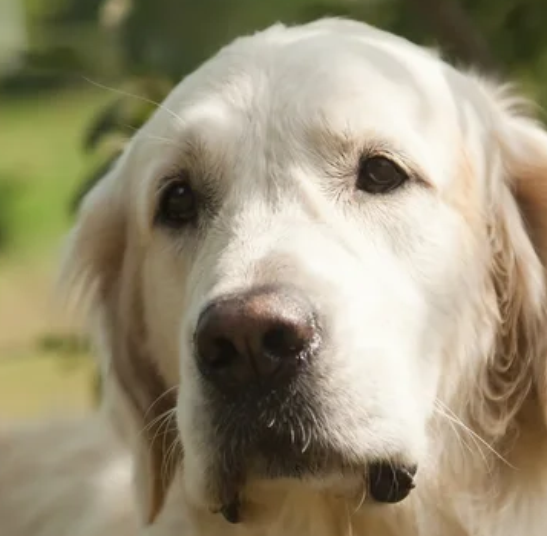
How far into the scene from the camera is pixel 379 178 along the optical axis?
2.31m

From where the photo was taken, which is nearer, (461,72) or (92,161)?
(461,72)

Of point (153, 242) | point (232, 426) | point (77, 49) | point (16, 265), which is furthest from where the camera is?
point (16, 265)

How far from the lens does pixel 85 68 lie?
9.99ft

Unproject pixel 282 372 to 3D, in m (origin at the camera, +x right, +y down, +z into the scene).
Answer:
(0.01, 0.16, 2.03)

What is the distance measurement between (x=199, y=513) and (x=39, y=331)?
5.55 metres

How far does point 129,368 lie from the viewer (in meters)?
2.71

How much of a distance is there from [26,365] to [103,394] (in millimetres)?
4530

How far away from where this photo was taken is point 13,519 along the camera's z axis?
9.92 ft

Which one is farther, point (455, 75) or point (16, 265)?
point (16, 265)

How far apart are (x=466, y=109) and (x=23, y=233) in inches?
279

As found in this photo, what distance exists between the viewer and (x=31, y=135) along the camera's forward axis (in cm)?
1446

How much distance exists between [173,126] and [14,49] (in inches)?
35.6

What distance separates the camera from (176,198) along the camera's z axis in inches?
95.6

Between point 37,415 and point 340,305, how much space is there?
1.47m

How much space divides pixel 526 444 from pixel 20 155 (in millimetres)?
11079

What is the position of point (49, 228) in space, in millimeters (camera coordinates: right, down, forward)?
(-1601, -280, 9673)

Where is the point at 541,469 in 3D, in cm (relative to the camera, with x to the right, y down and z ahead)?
(49, 37, 248)

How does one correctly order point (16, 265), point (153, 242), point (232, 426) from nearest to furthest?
point (232, 426)
point (153, 242)
point (16, 265)

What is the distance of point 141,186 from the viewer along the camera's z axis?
251 cm

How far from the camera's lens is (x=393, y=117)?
7.64ft

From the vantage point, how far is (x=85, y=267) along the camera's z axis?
2779mm

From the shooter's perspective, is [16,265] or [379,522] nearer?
[379,522]
